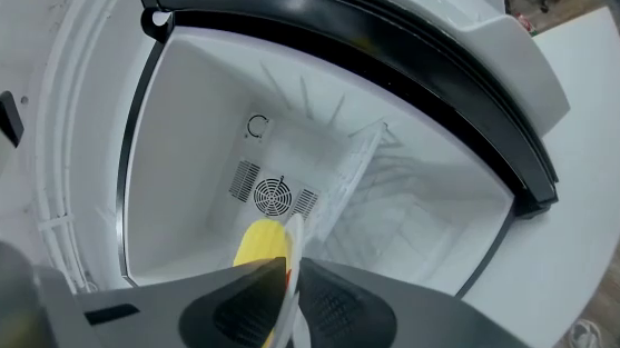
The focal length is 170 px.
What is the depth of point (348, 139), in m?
0.296
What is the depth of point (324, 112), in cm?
21.8
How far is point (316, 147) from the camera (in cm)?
32.9
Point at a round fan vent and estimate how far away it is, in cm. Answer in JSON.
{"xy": [272, 194], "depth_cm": 34.4}
